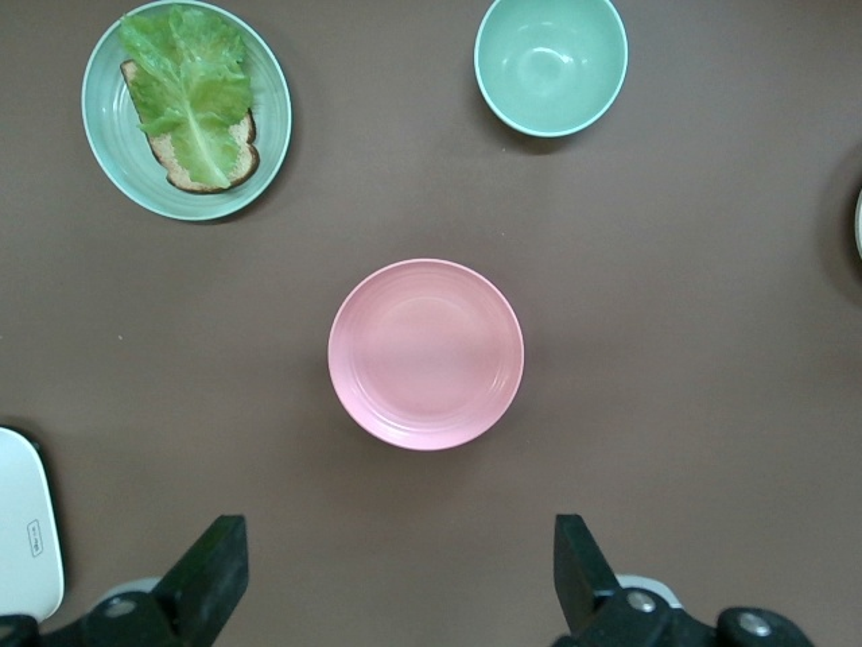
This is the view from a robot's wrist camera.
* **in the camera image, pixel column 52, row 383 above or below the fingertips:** above
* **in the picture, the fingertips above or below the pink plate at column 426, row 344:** below
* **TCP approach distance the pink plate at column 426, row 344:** 388 millimeters
